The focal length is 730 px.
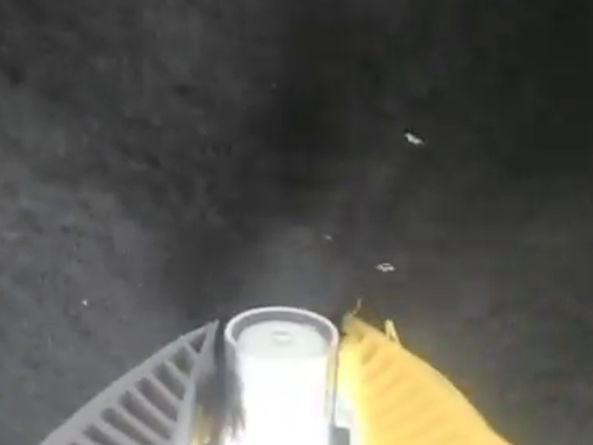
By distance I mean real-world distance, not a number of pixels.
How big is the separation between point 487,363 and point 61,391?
0.101 meters

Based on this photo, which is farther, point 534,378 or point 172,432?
point 534,378

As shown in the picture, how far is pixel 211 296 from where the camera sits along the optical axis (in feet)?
0.523

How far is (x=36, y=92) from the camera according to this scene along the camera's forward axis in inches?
5.33

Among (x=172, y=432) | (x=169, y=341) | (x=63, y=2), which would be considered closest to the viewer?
(x=172, y=432)

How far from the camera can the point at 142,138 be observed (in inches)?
5.55

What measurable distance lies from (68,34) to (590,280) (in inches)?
4.75

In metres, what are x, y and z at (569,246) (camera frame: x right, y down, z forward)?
(0.060, 0.005, 0.159)

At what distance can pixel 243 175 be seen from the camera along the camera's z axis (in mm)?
146

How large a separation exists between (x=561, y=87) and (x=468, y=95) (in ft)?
0.059

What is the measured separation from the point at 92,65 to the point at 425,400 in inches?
3.24

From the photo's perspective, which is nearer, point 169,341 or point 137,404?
point 137,404

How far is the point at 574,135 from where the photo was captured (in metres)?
0.146

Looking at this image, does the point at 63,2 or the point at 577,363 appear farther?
the point at 577,363

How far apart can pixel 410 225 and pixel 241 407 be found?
55 mm

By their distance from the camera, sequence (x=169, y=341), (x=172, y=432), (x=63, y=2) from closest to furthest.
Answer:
(x=172, y=432) < (x=63, y=2) < (x=169, y=341)

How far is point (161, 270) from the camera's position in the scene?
0.156 metres

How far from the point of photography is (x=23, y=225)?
149 millimetres

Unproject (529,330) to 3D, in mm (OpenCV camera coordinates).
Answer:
(55, 25, 170)

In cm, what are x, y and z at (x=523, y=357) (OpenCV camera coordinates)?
(5.5, 3.2, 17.4)

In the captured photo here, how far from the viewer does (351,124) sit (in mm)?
142

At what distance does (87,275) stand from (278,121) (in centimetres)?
5.3

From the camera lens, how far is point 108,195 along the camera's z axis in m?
0.146
